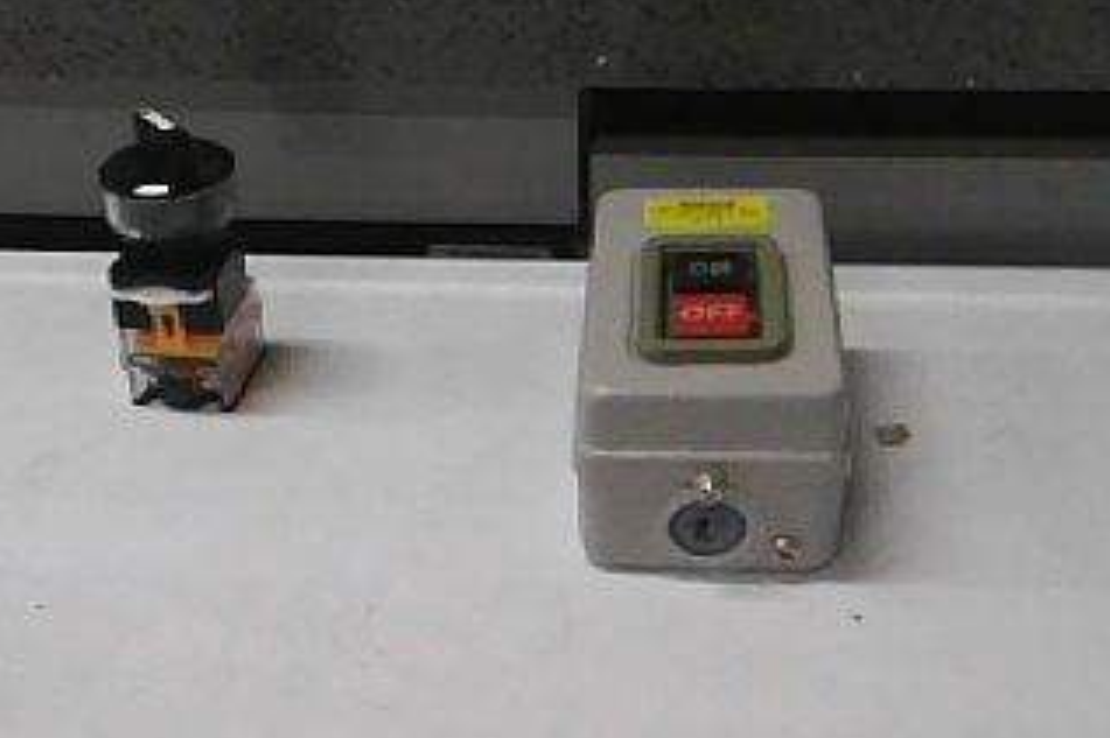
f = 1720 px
Would you mind estimating how wide the switch box at (712, 382) is (mm)? Digits only.
Answer:
55
How far back from the lens is the switch box at (712, 382) (mm)? Digits only.
Answer:
362
